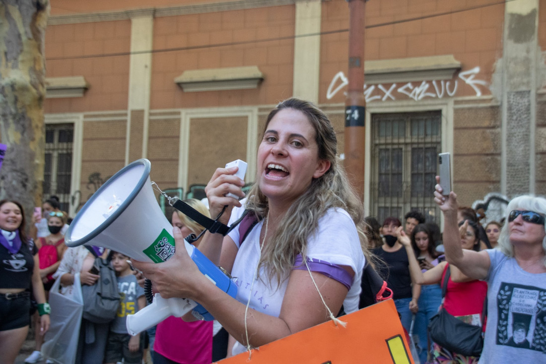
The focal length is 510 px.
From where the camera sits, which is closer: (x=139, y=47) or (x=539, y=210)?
(x=539, y=210)

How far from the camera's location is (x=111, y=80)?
1087cm

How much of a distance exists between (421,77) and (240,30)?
3.67 meters

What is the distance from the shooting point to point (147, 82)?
10.6 m

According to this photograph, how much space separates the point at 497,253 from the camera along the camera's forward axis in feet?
10.3

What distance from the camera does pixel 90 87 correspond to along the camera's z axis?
36.1 ft

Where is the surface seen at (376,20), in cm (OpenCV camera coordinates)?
(190, -294, 930)

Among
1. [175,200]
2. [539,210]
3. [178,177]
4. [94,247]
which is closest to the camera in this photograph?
[175,200]

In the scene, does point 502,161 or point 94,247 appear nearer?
point 94,247

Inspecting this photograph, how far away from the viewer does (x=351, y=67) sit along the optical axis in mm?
6199

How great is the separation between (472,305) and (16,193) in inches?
218

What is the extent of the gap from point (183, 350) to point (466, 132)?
6.91 metres

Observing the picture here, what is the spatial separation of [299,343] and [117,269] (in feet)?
12.0

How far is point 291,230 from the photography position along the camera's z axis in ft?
5.15

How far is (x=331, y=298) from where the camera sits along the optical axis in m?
1.44

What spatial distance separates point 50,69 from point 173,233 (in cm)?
1116

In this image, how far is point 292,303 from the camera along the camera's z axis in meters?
1.44

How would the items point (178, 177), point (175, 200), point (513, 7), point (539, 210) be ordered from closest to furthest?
point (175, 200) < point (539, 210) < point (513, 7) < point (178, 177)

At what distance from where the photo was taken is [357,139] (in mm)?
6145

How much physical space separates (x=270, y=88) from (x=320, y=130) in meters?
8.32

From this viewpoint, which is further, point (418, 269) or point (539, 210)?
point (418, 269)

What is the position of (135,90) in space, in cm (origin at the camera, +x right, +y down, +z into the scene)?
(-286, -192, 1063)

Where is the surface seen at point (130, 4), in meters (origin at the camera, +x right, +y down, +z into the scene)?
(-3.04, -3.78, 10.87)
